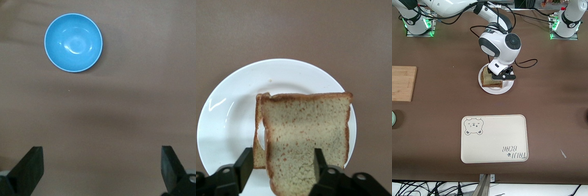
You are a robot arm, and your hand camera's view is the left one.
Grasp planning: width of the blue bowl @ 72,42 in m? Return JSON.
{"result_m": 0.135}

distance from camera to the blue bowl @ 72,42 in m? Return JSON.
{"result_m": 0.495}

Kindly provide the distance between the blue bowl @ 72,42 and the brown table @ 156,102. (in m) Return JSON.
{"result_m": 0.265}

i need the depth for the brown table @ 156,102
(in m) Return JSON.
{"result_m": 0.529}

